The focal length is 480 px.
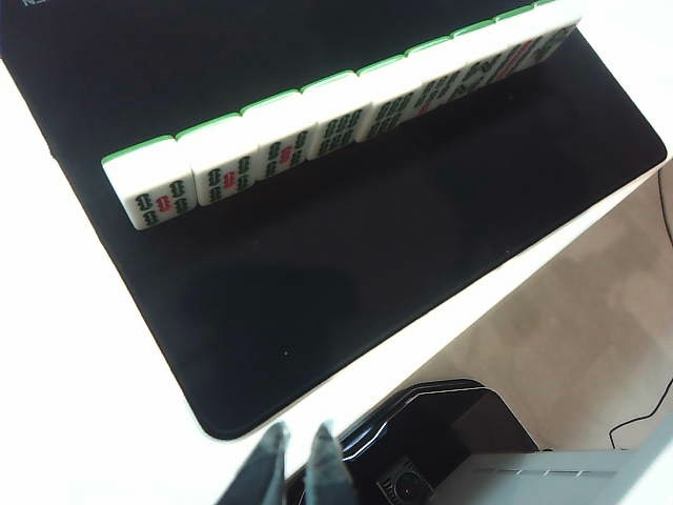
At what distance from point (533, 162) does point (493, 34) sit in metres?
0.085

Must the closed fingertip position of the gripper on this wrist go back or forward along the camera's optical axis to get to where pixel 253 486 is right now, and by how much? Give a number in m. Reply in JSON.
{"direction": "back", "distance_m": 0.017}

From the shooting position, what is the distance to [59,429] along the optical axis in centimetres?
21.5

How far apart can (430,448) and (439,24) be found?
77.7 centimetres

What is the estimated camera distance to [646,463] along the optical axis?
0.289 m

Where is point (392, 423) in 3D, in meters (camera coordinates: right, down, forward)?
(0.089, 0.320, 0.902)

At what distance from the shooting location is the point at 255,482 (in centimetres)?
7.9

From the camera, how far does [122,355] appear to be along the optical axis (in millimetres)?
230

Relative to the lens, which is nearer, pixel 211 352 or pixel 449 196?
pixel 211 352

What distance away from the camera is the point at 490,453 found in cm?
84.0

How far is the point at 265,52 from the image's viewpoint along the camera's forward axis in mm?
295

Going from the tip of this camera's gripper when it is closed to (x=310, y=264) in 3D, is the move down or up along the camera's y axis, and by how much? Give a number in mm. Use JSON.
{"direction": "up", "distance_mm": 32}

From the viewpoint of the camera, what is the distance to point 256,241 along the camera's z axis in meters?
0.259

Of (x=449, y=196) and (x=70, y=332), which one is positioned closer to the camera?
(x=70, y=332)

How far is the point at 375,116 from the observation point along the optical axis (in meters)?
0.267

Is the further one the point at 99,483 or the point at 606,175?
the point at 606,175

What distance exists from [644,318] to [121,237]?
1.384m

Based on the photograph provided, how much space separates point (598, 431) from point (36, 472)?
1248mm

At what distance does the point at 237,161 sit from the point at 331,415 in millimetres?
135

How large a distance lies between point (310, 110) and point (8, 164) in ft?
0.512

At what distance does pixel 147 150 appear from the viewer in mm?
214

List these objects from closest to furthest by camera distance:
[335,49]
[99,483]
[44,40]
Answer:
[99,483] < [44,40] < [335,49]

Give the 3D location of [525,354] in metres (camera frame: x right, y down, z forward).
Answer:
(0.436, 0.243, 1.164)

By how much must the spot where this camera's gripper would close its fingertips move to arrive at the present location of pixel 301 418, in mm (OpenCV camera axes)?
(-13, 45, 146)

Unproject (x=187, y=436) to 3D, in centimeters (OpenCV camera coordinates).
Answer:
(-7.4, 8.6, 22.6)

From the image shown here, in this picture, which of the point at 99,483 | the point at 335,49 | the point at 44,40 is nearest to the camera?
the point at 99,483

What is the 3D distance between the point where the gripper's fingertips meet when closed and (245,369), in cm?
15.0
